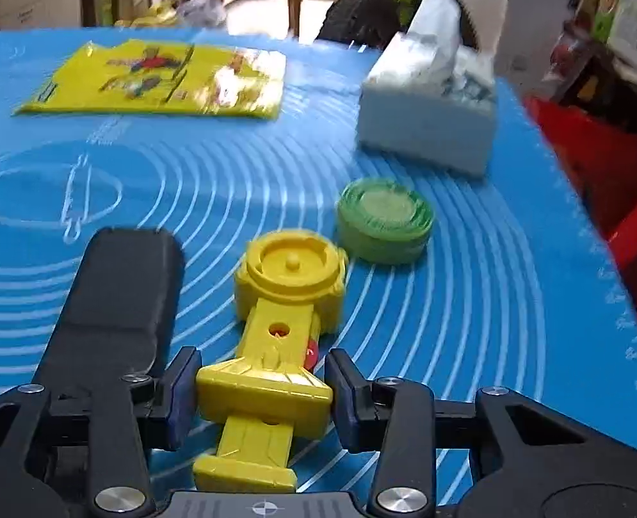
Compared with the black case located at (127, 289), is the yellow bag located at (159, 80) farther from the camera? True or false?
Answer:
True.
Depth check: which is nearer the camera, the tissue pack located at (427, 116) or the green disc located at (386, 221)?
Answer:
green disc
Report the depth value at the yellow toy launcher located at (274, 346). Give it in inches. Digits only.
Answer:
5.6
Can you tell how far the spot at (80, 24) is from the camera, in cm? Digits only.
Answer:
108.5
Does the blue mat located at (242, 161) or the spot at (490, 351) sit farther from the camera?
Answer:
blue mat located at (242, 161)
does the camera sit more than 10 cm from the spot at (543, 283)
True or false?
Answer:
True.
